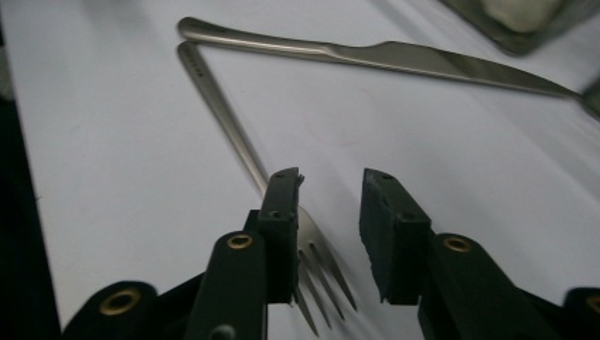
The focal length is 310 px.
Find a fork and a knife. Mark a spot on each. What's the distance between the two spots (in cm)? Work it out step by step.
Fork: at (316, 257), depth ≈ 13.7 cm
Knife: at (401, 57), depth ≈ 17.0 cm
Difference across the image ≈ 11.3 cm
Depth difference = 17.0 − 13.7 = 3.3 cm
Total distance = √(difference across the image² + depth difference²) = √(11.3² + 3.3²) = 11.8 cm
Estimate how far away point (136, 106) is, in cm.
19.0
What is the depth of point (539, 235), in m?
0.127
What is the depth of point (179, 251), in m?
0.148
